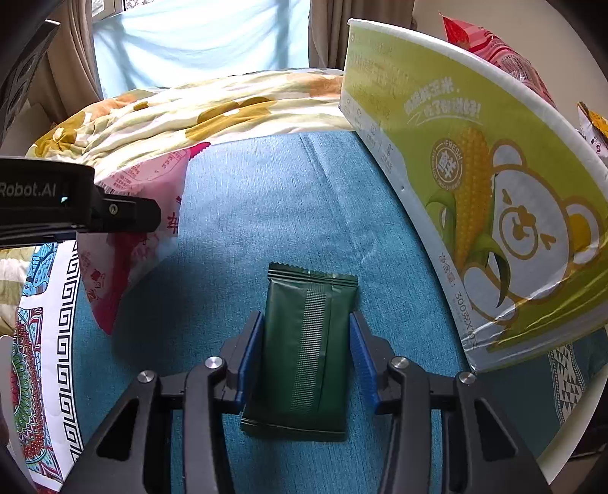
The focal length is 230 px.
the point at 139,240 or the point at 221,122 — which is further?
the point at 221,122

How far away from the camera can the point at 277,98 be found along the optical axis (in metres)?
0.604

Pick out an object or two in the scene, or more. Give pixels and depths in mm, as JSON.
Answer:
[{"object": "dark green packet", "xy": [304, 342], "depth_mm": 115}, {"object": "green corn-print box", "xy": [494, 197], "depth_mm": 76}]

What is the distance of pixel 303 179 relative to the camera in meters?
0.195

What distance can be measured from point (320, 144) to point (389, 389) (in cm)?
22.4

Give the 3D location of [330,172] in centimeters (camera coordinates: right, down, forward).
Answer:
(2.3, -7.8, 20.1)

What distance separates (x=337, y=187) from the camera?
0.629 feet

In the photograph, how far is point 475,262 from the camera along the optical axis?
0.321 feet

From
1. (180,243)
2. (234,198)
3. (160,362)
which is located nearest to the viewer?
(160,362)

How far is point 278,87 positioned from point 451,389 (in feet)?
2.786

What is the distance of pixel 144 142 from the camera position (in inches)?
20.97

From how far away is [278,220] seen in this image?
0.173 meters

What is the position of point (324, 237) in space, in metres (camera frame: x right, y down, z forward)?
(0.015, -0.015, 0.167)

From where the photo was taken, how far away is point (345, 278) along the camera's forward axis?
0.459 feet

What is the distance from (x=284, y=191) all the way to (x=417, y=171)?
0.105 m

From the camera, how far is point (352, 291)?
13.4 cm

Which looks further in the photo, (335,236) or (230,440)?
(335,236)

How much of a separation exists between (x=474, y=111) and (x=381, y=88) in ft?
0.333
